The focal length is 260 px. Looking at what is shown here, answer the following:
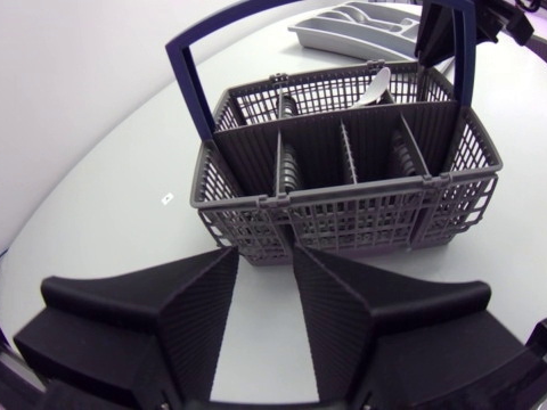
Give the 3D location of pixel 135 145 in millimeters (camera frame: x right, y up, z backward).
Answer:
(-284, 119, -466)

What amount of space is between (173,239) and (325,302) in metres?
0.276

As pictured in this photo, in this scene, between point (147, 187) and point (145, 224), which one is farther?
point (147, 187)

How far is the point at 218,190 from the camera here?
213mm

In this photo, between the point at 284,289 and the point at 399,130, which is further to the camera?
the point at 284,289

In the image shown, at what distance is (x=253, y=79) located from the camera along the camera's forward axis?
19.15 inches

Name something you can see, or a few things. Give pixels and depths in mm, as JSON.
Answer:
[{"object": "blue handle", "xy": [186, 79], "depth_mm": 157}]

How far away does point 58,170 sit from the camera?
0.491 metres

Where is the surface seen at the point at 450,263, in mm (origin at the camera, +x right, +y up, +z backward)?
(172, -60, -205)

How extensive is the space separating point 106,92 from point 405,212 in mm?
669

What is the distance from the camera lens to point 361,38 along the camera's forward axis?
455 millimetres

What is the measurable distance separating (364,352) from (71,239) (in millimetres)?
502

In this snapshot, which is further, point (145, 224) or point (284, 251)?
point (145, 224)

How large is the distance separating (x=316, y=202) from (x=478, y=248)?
194mm

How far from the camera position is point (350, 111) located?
0.184 metres

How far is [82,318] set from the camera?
36 mm

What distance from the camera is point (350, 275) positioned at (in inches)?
2.56

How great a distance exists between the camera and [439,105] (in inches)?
6.57
